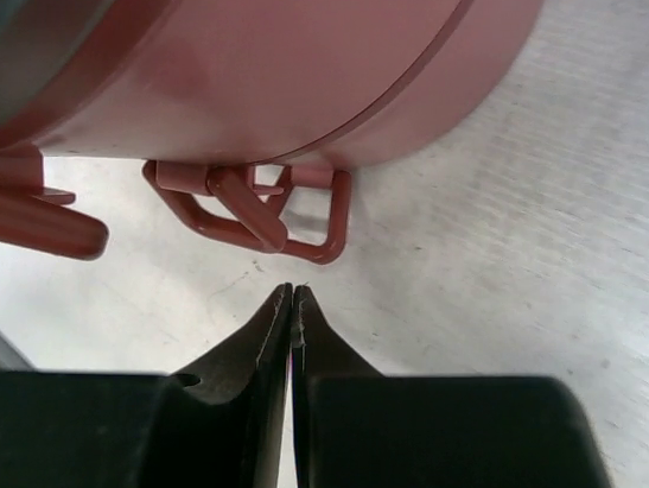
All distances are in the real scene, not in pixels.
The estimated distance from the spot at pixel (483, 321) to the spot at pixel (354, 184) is 70 millimetres.
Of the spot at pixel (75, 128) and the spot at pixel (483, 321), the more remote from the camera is the spot at pixel (483, 321).
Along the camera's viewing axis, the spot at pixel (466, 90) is 138 millimetres out.
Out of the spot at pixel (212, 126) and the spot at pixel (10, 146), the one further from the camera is the spot at pixel (212, 126).
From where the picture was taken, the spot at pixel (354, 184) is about 184 millimetres away.
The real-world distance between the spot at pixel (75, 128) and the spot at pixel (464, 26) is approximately 82 millimetres.
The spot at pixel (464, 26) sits 103 millimetres from the camera.
